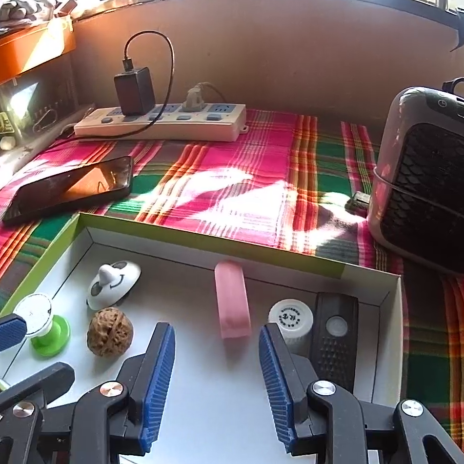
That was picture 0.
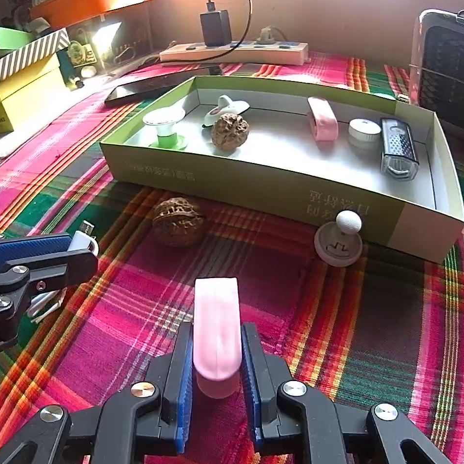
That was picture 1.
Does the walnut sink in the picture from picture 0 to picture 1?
no
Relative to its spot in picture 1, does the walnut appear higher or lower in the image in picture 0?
lower
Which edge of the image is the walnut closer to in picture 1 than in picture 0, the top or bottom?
top
